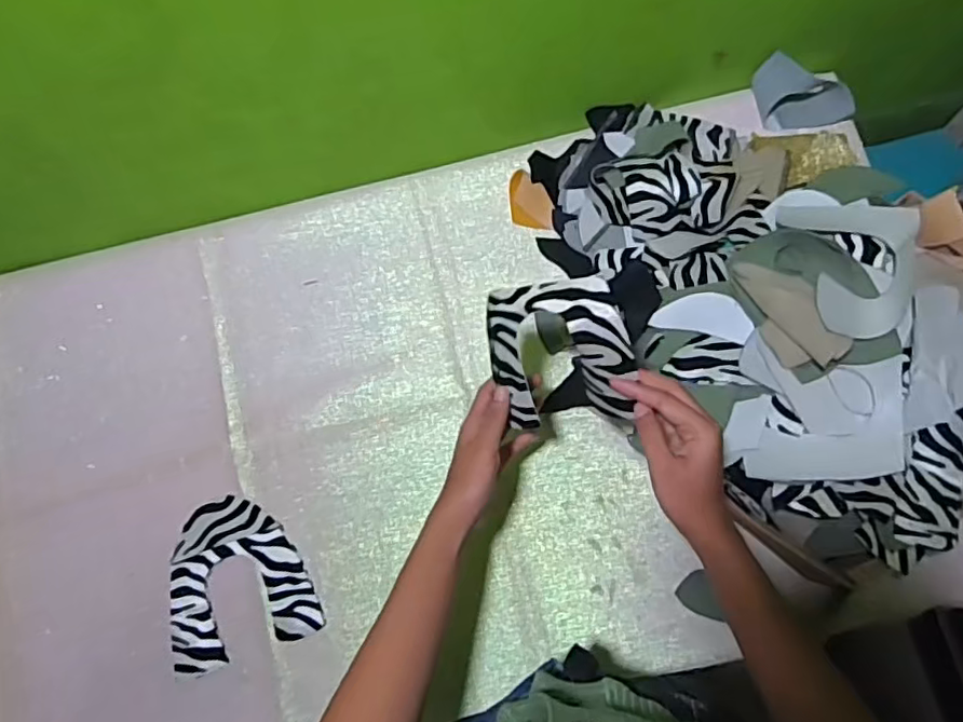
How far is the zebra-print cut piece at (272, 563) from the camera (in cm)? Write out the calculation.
Endpoints: (227, 495), (226, 663)
Actual span ≈ 17.5 cm
Span in pixels = sqrt((227 - 226)^2 + (663 - 495)^2) = 168 px
Focal length ≈ 650 px
Depth = focal length * actual span / span in pixels = 650 * 17.5 / 168 = 67.7 cm
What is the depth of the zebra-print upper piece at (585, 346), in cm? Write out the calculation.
Endpoints: (536, 282), (536, 426)
Actual span ≈ 11.5 cm
Span in pixels = 426 - 282 = 144 px
Depth = focal length * actual span / span in pixels = 650 * 11.5 / 144 = 51.9 cm
